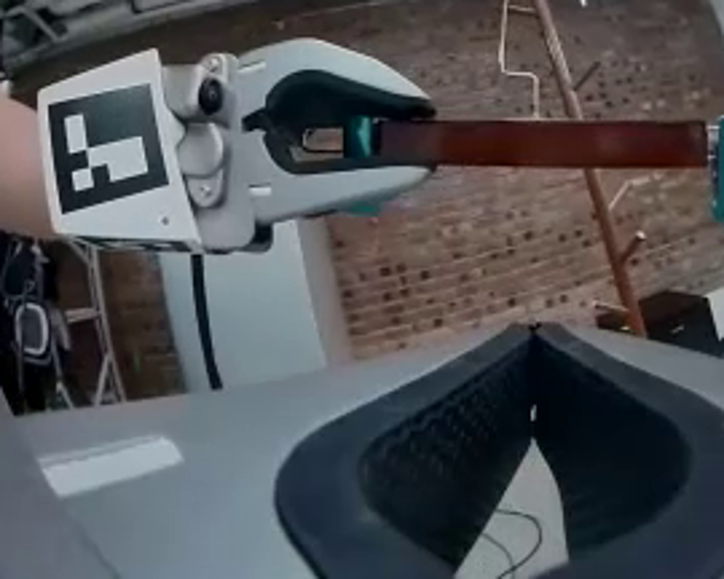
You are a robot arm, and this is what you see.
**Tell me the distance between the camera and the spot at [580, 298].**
1.86 metres

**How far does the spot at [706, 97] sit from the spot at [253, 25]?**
2.66 metres

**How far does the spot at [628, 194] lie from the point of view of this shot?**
1.73 metres

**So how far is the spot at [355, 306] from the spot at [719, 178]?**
1.92 metres

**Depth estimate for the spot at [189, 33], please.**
2.05 metres

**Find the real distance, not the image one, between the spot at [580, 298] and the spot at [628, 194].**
0.60 metres

